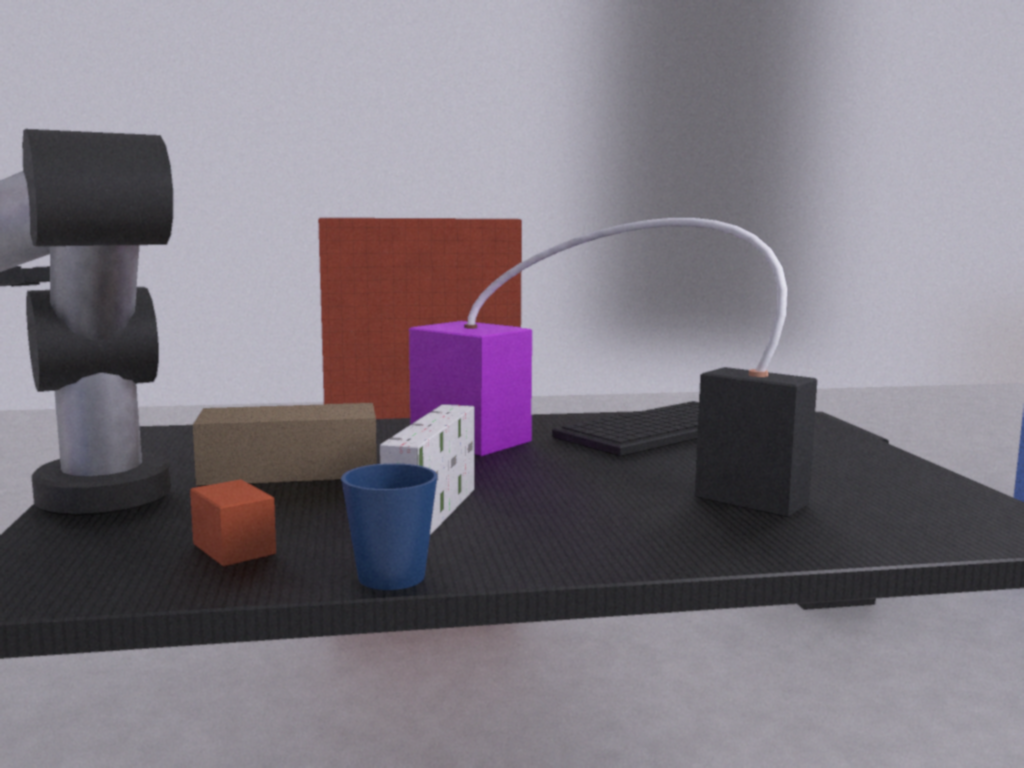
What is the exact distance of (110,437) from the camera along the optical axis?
0.96 metres

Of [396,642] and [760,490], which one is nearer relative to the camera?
[760,490]

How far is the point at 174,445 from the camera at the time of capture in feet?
4.03

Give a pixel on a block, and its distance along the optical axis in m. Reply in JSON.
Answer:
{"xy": [233, 522], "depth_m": 0.811}

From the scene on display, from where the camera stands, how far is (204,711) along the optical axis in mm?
2084

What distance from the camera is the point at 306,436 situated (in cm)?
106.1

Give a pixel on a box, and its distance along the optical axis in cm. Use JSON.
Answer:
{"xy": [283, 442], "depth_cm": 105.7}

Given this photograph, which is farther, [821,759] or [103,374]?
[821,759]

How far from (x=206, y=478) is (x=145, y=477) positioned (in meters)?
0.09

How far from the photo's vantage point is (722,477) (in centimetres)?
99.5

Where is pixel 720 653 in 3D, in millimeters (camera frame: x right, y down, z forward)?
(533, 689, 2377)

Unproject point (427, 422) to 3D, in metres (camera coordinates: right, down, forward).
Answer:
(-0.086, 0.039, 0.945)

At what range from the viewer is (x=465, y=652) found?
237.2 cm

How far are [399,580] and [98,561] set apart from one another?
0.28 m

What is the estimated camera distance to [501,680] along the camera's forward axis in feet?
7.32

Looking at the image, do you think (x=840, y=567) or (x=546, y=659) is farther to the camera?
(x=546, y=659)

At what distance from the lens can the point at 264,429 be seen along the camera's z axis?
3.447ft

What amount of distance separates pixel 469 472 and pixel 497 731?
3.906 ft

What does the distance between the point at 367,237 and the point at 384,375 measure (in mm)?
348
